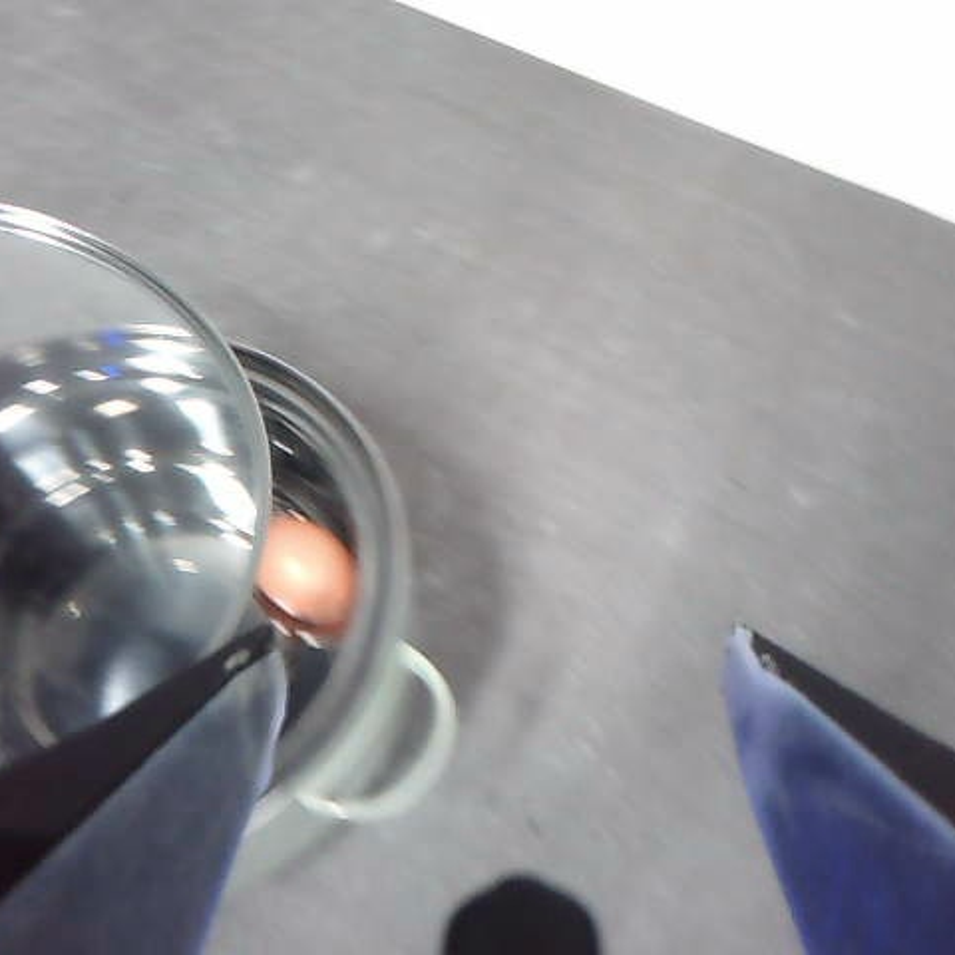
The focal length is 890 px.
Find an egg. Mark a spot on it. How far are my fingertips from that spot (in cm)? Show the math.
Where the fingertips would meet: at (506, 647), depth ≈ 13.4 cm
Egg: at (307, 566), depth ≈ 41.5 cm
Ahead = object depth − fingertip depth = 41.5 − 13.4 = 28.1 cm
Right of the fingertips ≈ -9.2 cm
Down from the fingertips ≈ 1.6 cm
Distance = √(ahead² + right² + down²) = √(28.1² + (-9.2)² + 1.6²) = 29.6 cm
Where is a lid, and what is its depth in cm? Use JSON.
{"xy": [64, 462], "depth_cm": 42.9}
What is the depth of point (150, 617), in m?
0.468
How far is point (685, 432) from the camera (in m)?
0.565
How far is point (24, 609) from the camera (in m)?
0.449
